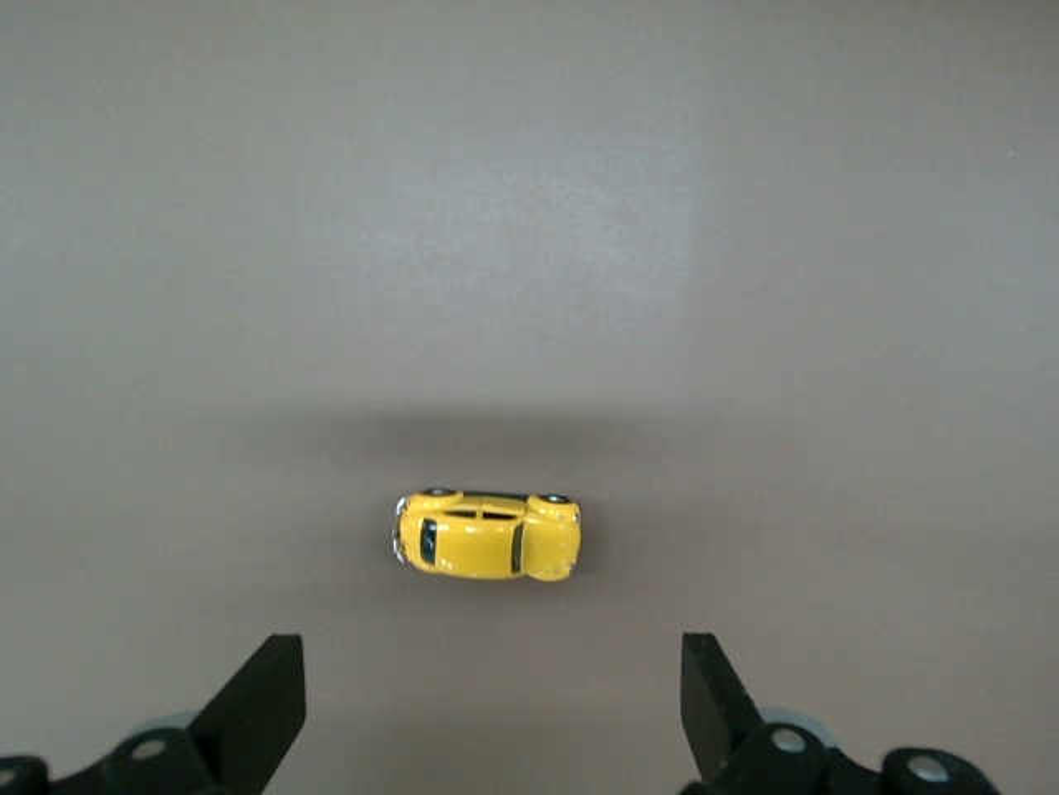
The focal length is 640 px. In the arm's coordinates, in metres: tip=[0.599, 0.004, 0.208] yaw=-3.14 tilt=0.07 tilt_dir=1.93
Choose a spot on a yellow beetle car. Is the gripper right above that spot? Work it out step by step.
Yellow beetle car: at (457, 534)
Where the gripper would land: (508, 451)
Offset right in the picture ≈ -0.028 m
Offset up in the picture ≈ -0.038 m
Picture right, in the arm's axes = (cos(yaw), sin(yaw)) = (cos(-3.14), sin(-3.14)) = (-1.000, -0.002)
Picture up, in the arm's axes = (-sin(yaw), cos(yaw)) = (0.002, -1.000)
Move = offset right × picture right + offset up × picture up = -0.028 × (-1.000, -0.002) + (-0.038) × (0.002, -1.000) = (0.028, 0.038) m
Target = tip + move = (0.599, 0.004) + (0.028, 0.038) = (0.627, 0.042) m
Distance to move = √(0.028² + 0.038²) = 0.047 m
Lined up (within 0.02 m)? 0.047 ≥ 0.02, so no
